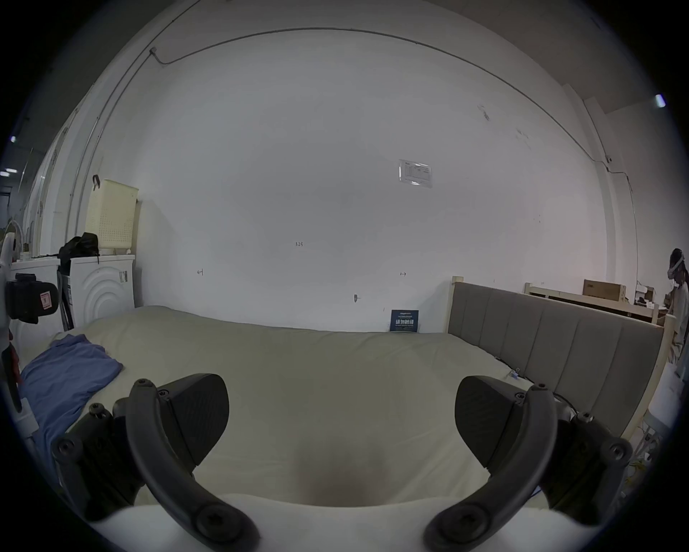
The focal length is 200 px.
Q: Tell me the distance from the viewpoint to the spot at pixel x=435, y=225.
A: Around 115.7 cm
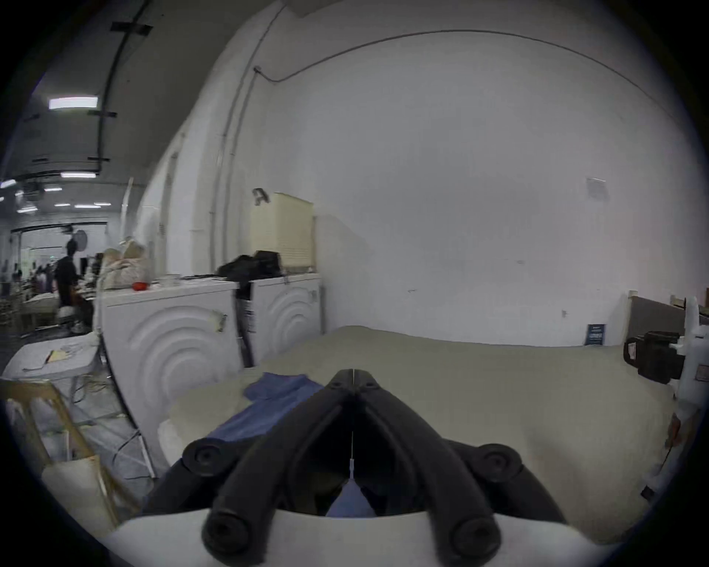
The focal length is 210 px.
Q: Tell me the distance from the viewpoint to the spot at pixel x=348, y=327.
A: Around 135.8 cm
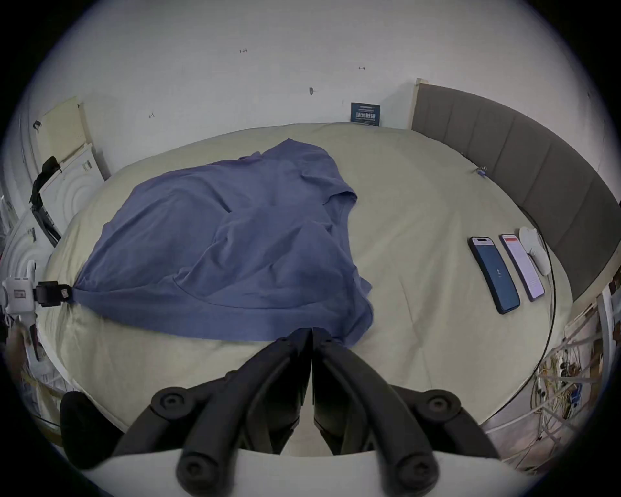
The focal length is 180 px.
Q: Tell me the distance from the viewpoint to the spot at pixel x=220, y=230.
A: Around 26.3 cm
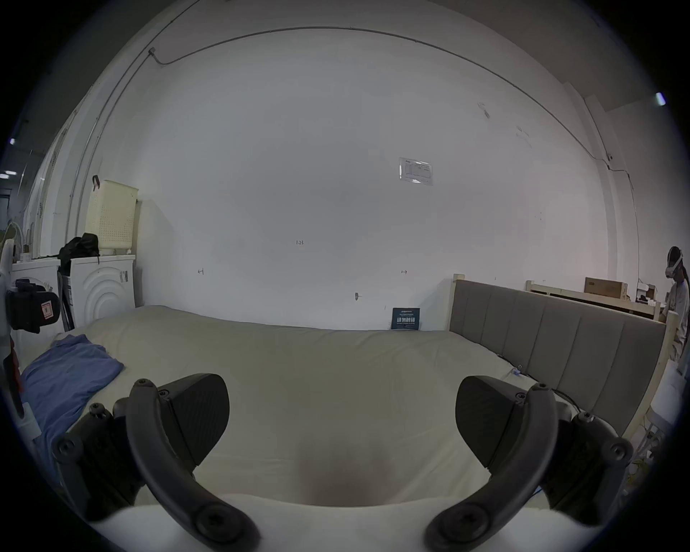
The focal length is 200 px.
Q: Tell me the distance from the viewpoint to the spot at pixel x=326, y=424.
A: Around 38.4 cm
